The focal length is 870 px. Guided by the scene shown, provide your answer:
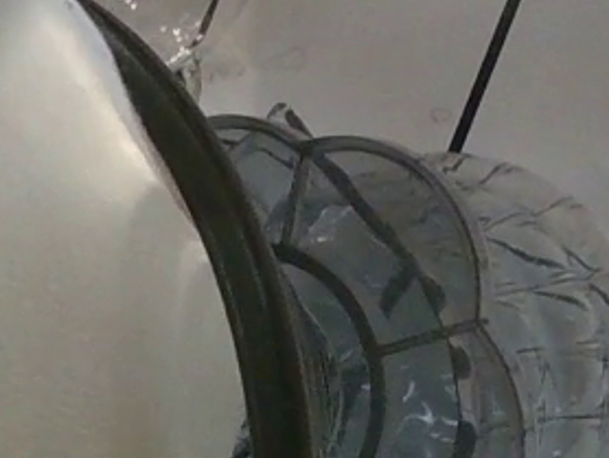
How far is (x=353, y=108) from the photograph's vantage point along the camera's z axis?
0.260 meters

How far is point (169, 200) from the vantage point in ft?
0.216

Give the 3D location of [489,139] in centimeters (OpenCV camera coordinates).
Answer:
(5.2, -2.5, 23.9)

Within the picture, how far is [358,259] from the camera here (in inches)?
5.61

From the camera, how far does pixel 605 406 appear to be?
0.187 m

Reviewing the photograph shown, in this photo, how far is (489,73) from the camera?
239 mm

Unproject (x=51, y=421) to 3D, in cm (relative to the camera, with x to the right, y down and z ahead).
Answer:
(-1.7, 1.3, 5.9)

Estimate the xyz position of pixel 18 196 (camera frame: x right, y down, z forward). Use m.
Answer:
(-0.020, -0.002, 0.061)

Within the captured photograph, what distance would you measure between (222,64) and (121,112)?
0.226m

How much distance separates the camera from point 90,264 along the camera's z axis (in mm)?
62

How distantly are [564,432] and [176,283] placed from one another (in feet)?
0.424

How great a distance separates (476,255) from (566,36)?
10.6 centimetres

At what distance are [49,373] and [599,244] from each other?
0.594 ft

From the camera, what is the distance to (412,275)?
0.463 feet

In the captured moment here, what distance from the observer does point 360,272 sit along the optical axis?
0.142 metres

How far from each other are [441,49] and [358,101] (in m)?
0.030

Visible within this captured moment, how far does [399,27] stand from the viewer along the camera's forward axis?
0.254 metres
